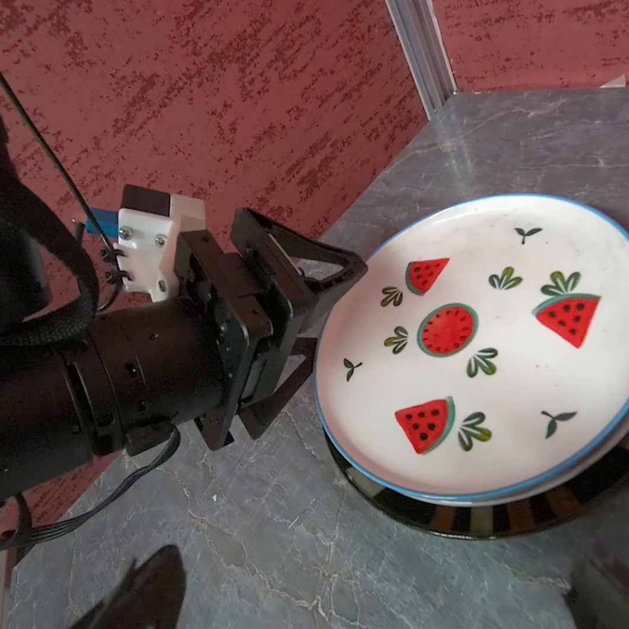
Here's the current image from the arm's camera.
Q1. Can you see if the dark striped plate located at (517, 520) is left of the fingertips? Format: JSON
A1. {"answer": false}

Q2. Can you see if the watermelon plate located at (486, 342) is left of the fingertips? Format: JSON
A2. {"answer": false}

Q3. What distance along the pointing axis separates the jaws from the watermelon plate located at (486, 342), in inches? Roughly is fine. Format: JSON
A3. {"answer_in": 6}

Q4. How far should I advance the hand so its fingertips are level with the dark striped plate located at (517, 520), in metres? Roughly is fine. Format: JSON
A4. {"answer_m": 0.07}

